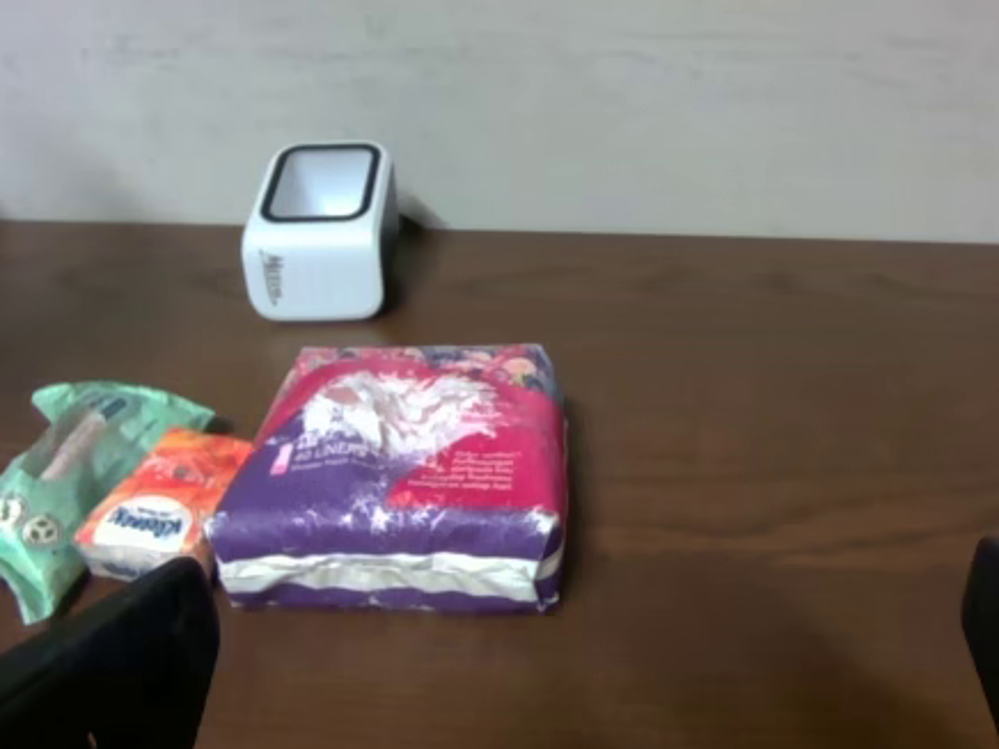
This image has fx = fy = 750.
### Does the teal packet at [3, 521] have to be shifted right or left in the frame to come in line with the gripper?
right

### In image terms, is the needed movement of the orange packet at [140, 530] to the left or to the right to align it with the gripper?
right

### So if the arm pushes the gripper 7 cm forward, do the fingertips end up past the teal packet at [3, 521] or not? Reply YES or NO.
NO

